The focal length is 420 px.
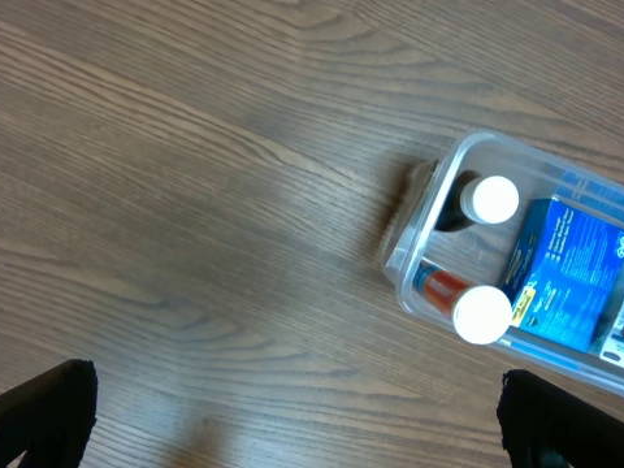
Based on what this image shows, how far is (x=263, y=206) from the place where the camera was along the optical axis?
14.37 inches

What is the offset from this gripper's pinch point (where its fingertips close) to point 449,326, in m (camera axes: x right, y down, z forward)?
(0.095, 0.028, 0.189)

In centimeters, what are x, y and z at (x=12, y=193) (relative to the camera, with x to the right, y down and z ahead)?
(-25.1, -3.4, 34.2)

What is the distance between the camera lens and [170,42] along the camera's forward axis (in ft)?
1.136

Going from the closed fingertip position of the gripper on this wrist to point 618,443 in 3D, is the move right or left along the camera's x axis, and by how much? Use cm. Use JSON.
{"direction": "right", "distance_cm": 5.0}

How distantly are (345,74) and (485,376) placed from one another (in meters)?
0.304

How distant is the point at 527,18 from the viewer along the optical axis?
37.6 cm

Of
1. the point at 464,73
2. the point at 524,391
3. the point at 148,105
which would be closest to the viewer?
the point at 524,391

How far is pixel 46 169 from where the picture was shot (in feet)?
1.127

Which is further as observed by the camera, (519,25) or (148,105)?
(519,25)

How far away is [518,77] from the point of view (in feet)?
1.246

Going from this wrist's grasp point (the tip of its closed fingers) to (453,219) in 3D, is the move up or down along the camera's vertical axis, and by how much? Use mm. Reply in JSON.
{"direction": "up", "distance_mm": 45}

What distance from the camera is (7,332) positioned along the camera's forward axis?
35.0 centimetres

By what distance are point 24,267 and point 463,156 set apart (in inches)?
14.14

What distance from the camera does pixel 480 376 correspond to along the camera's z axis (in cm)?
39.9

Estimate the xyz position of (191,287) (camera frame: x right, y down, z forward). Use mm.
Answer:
(-105, 47, 364)

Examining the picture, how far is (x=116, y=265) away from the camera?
0.356 meters

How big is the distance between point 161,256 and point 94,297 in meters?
0.068

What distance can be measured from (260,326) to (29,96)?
274mm

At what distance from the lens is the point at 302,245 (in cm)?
37.1

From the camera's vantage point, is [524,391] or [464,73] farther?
[464,73]

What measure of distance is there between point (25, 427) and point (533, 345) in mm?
343

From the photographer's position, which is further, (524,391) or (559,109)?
(559,109)

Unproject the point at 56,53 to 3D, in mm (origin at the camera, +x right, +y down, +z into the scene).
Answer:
(-211, -148, 338)

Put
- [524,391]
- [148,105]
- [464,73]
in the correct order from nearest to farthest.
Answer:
[524,391]
[148,105]
[464,73]

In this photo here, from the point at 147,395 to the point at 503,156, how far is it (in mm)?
349

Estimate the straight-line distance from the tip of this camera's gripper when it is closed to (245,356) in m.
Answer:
0.294
